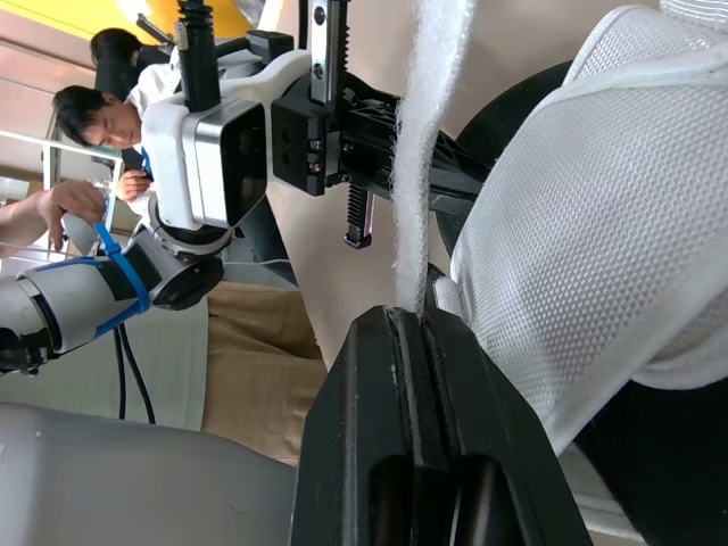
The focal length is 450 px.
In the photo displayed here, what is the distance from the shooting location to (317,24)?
17.6 cm

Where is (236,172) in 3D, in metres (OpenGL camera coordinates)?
(-0.053, 0.042, -0.185)

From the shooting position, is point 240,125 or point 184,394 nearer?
point 240,125

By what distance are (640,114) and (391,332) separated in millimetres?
85

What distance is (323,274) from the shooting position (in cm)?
35.5

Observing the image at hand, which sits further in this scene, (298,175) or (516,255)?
(298,175)

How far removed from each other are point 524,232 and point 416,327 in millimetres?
59

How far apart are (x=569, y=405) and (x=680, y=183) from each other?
5.2 cm

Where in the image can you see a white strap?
[414,171]

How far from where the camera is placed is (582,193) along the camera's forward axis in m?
0.11

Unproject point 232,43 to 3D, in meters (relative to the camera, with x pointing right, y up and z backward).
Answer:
(-0.075, 0.130, -0.251)

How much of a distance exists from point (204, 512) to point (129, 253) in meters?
0.20

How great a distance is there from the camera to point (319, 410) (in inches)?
2.53

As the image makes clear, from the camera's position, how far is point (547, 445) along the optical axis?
0.06 m

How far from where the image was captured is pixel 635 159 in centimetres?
10.3

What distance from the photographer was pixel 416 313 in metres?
0.09

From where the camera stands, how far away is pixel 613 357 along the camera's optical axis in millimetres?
92

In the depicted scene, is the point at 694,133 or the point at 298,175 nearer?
the point at 694,133
